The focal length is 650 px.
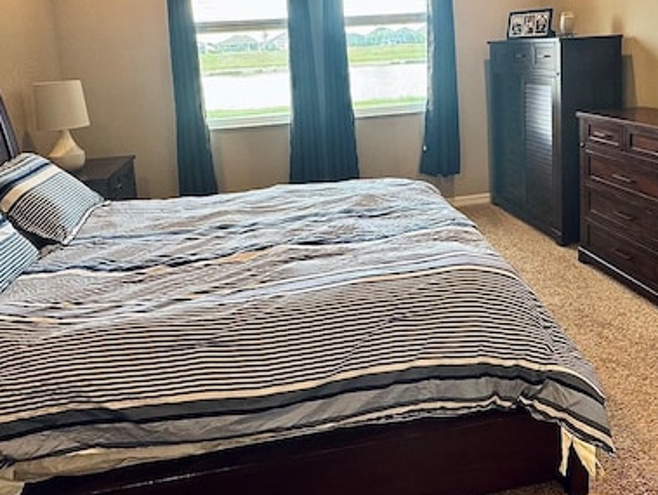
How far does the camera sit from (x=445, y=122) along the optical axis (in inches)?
194

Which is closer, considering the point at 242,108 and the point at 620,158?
the point at 620,158

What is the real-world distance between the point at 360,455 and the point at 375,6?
12.5ft

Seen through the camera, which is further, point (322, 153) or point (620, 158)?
point (322, 153)

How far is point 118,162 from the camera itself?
4180 millimetres

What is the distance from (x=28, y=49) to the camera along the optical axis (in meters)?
3.98

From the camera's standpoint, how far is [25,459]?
63.3 inches

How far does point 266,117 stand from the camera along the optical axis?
484 centimetres

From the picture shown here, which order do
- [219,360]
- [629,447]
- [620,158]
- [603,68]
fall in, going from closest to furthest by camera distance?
1. [219,360]
2. [629,447]
3. [620,158]
4. [603,68]

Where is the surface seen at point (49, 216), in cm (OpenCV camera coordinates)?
(-111, -13, 266)

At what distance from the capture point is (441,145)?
497cm

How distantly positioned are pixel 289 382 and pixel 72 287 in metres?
0.86

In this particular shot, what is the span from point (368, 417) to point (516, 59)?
3.50 metres

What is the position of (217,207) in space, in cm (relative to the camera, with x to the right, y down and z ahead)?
(-51, -19, 304)

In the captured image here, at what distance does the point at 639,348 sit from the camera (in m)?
2.78

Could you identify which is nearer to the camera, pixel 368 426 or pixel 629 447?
pixel 368 426

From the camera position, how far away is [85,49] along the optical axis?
14.9 ft

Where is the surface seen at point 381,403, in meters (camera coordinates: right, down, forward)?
(0.13, 0.39, 1.68)

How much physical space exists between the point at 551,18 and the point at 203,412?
4044 mm

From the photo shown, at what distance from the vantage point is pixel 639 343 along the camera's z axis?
111 inches

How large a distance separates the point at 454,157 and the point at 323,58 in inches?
49.9

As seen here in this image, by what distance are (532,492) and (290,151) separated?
11.0 ft

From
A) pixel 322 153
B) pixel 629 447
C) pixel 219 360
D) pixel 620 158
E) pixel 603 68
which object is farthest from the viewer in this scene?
pixel 322 153
